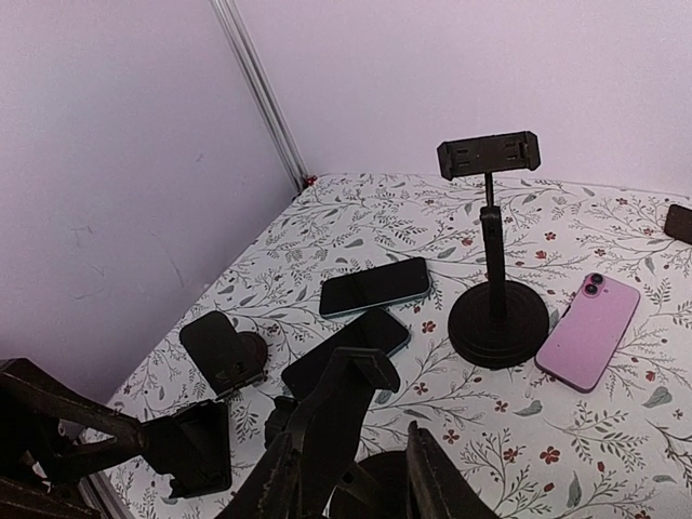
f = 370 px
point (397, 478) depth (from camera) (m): 0.274
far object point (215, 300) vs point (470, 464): point (215, 300)
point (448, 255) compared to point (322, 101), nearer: point (448, 255)
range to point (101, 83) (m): 0.461
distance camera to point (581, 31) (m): 0.357
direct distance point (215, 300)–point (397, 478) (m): 0.420
